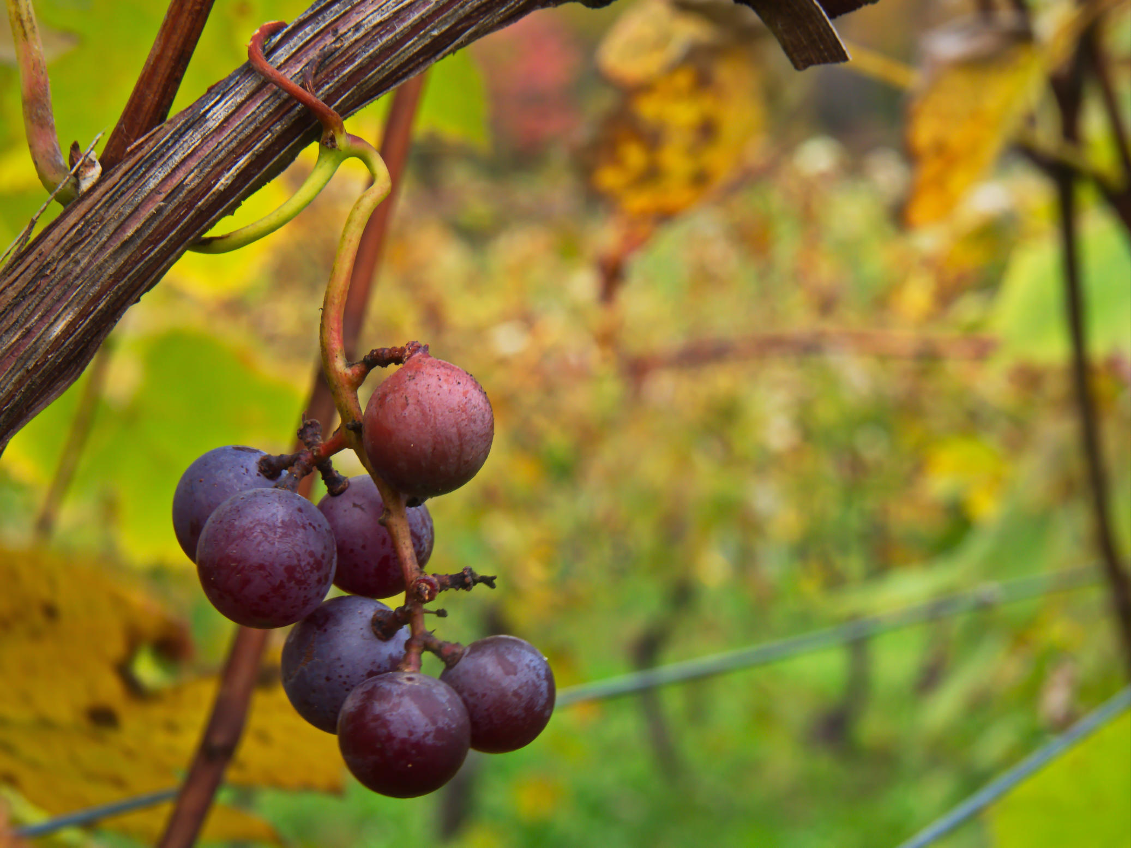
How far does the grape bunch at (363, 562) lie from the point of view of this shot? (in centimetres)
Its depth is about 18.5 cm.
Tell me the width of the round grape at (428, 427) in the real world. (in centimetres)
About 1.6 cm, judging by the image.
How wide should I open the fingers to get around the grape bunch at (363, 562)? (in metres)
Around 0.043 m across.
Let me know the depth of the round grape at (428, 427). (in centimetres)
17.1 cm or so.
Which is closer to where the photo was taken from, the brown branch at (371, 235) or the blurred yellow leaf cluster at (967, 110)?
I'd say the brown branch.
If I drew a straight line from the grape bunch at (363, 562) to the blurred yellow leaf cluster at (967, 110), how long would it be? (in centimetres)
My estimate is 25.0 cm.
